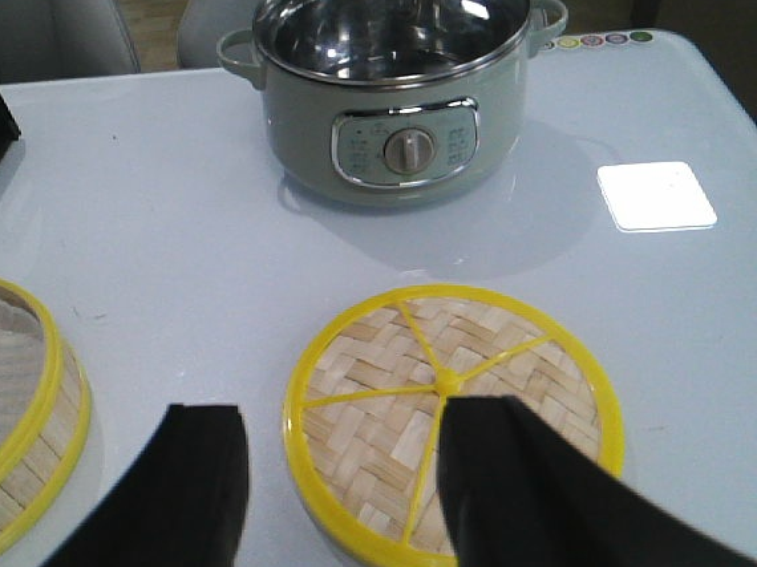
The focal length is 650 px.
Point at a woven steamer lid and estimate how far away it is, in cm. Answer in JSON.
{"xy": [372, 385], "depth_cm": 44.1}
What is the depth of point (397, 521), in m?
0.385
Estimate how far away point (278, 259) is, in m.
0.577
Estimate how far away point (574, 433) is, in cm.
41.2
